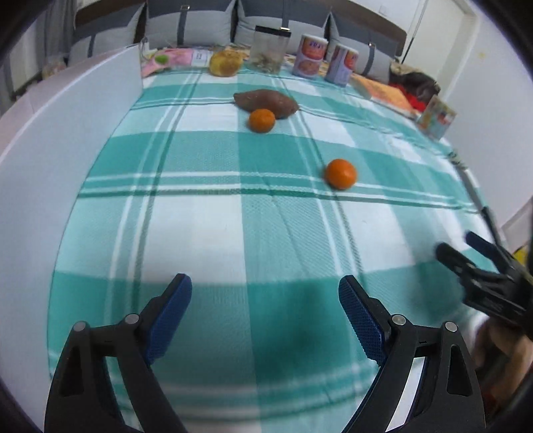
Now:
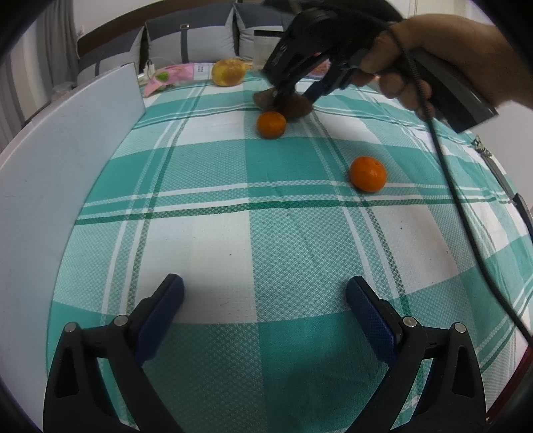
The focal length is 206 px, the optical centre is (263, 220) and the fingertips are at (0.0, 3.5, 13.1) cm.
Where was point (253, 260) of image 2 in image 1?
[243, 234]
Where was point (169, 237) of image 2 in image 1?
[172, 212]
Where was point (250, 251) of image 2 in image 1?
[241, 228]
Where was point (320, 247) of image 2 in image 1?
[298, 229]
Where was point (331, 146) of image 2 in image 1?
[312, 146]
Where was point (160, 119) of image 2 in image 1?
[159, 103]
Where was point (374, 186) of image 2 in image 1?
[346, 184]
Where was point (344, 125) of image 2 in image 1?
[326, 127]
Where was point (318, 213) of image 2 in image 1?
[297, 201]
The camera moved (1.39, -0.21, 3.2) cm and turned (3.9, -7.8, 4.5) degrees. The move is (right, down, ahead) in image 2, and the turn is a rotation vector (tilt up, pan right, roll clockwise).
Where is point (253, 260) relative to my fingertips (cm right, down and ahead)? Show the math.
In image 1: (243, 234)
Lens distortion: small
Without the rotation = (243, 234) rotated by (-3.9, 7.8, -4.5) degrees = (273, 249)
Shift in x = 273 − 253 = 20 px
Pixels from centre = 273 − 263 = 10 px
Depth = (focal length × move right − pixels from centre × move ahead) / shift = (206 × 1.39 − 10 × 3.2) / 20 = (286.34 − 32) / 20 = 254.34 / 20 = 12.7 cm
Right of the camera = (x − centre x) × depth / focal length = (253 − 263) × 12.7 / 206 = -0.6 cm
Down from the camera = (y − centre y) × depth / focal length = (260 − 220) × 12.7 / 206 = 2.5 cm
Offset = (right, down, depth) − fingertips = (-0.6, 2.5, 12.7) − (0.0, 3.5, 13.1) = (-0.6, -1.0, -0.4) cm
If I closed now, would that point be between the fingertips? maybe
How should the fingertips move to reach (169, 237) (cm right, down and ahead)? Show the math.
In image 1: (172, 212)
Lens distortion: small
Without the rotation = (172, 212) rotated by (-3.9, 7.8, -4.5) degrees = (204, 232)
Shift in x = 204 − 169 = 35 px
Pixels from centre = 204 − 263 = -59 px
Depth = (focal length × move right − pixels from centre × move ahead) / shift = (206 × 1.39 − (-59) × 3.2) / 35 = (286.34 − (-188.8)) / 35 = 475.14 / 35 = 13.6 cm
Right of the camera ≈ -6.8 cm
Down from the camera ≈ 1.2 cm
Offset = (right, down, depth) − fingertips = (-6.8, 1.2, 13.6) − (0.0, 3.5, 13.1) = (-6.8, -2.3, 0.5) cm
If I closed now, would that point be between the fingertips? no
